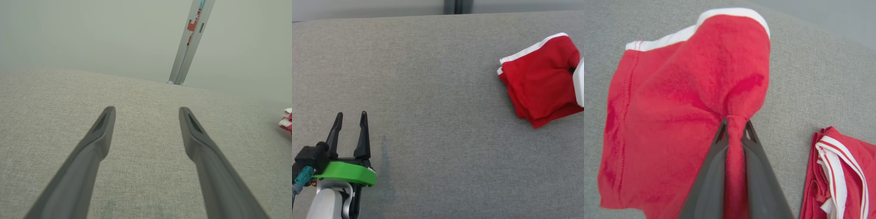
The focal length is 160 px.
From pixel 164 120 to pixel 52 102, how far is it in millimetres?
189

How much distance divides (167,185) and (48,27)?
68.3 cm

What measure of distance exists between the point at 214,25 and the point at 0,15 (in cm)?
80.2

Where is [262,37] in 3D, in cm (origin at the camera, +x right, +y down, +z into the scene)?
(48.1, -29.7, 64.3)

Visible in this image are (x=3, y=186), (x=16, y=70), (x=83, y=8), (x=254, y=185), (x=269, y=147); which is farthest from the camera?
(x=83, y=8)

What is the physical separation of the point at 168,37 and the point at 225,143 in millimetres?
502

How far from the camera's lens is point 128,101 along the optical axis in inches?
11.76

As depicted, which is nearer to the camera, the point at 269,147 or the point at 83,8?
the point at 269,147

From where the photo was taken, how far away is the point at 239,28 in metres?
0.62

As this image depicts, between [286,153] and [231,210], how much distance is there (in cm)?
30.3

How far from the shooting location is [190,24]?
60.1 cm

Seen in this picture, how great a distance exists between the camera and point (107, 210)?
0.15m

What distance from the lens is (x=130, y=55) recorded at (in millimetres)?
658

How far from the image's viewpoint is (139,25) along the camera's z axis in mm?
593

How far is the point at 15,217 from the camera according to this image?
13.5 cm

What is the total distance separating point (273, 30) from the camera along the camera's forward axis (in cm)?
62.9

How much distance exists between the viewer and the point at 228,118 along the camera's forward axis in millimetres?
320

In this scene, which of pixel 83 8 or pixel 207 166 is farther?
pixel 83 8

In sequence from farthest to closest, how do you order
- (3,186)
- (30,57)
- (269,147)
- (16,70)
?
(30,57) → (16,70) → (269,147) → (3,186)

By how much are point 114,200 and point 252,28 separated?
766 millimetres

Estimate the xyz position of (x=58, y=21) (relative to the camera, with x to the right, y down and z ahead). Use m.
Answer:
(-0.325, -0.326, 0.570)

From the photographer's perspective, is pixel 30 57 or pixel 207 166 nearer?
pixel 207 166

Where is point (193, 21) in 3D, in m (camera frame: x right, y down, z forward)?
(0.182, -0.334, 0.598)
